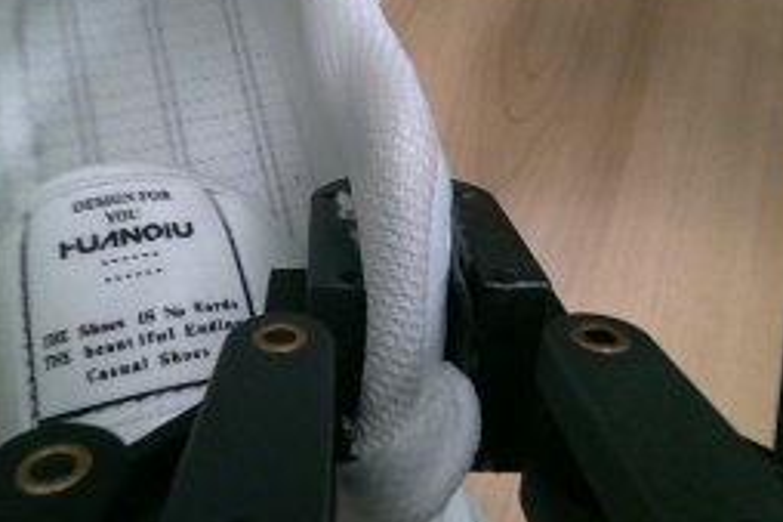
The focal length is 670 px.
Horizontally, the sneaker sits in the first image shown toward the left.
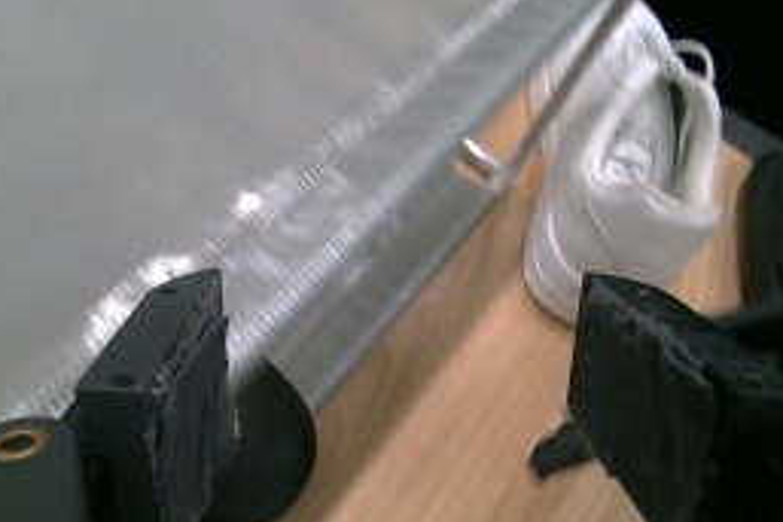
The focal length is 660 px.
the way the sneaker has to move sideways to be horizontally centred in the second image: left.
